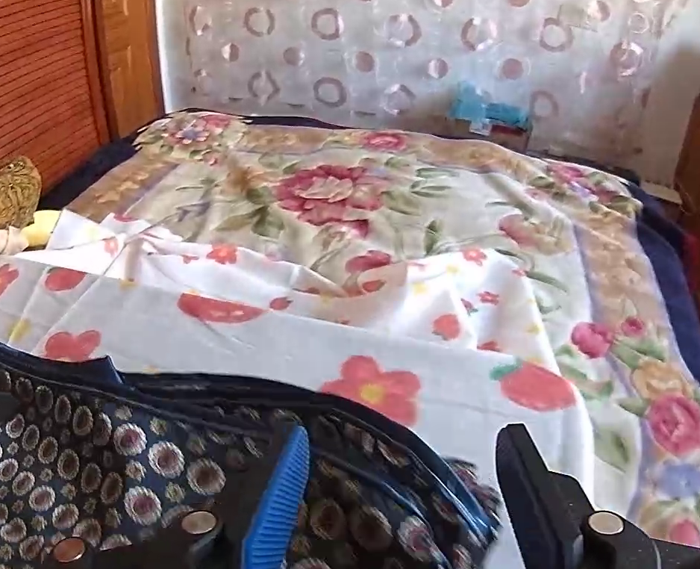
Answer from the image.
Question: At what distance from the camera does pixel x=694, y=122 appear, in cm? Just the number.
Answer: 138.7

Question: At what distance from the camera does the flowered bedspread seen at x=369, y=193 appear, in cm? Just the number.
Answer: 97.4

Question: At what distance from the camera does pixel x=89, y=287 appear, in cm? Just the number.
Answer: 33.6

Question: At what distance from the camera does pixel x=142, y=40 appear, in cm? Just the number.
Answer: 179.2

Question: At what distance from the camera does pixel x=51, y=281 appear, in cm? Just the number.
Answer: 34.5

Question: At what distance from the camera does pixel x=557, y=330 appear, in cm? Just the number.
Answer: 64.1

